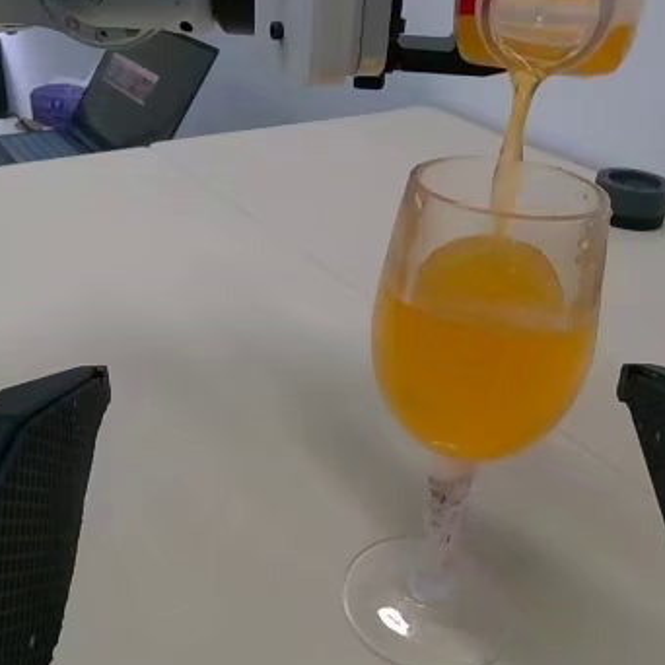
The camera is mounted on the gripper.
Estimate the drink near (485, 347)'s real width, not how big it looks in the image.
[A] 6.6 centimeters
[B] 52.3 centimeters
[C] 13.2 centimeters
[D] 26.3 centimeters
[A]
